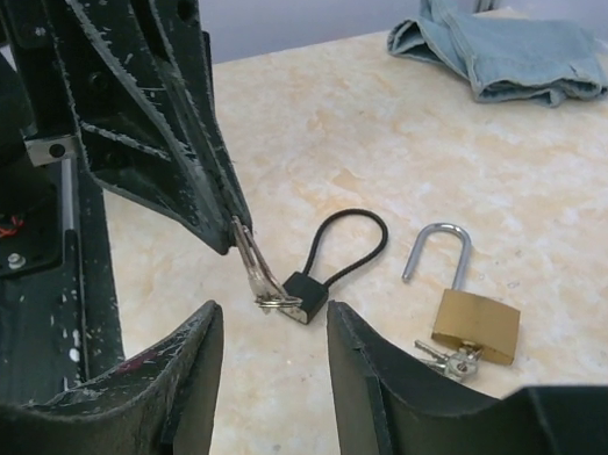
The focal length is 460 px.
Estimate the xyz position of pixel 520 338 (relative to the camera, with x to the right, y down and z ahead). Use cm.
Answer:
(16.1, 8.3, 33.9)

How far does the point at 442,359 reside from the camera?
0.326 metres

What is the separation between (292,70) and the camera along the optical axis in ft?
2.161

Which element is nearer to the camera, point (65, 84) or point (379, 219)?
point (65, 84)

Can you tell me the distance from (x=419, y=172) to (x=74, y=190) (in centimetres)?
36.4

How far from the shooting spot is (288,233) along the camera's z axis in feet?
1.385

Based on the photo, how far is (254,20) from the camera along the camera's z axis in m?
0.725

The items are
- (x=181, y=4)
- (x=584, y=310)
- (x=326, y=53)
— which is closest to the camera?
(x=181, y=4)

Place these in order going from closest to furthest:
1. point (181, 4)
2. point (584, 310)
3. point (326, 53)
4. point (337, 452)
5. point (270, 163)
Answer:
point (181, 4) → point (337, 452) → point (584, 310) → point (270, 163) → point (326, 53)

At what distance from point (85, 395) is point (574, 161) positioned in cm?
53.9

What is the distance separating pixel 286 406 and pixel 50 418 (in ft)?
0.936

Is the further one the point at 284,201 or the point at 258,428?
the point at 284,201

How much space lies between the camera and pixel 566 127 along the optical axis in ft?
1.771

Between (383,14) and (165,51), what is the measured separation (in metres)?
0.740

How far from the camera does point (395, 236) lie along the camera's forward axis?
1.372 feet

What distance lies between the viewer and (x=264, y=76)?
25.46 inches

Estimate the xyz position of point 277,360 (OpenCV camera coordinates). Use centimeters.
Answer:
(-2.0, 9.8, 32.9)

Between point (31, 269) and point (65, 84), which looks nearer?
point (65, 84)

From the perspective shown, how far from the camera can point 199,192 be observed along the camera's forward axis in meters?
0.143

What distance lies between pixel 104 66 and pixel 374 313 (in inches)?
10.35

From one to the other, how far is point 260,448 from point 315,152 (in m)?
0.324

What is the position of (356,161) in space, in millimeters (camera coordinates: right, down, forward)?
(56, -71, 499)

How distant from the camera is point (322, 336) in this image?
0.343m
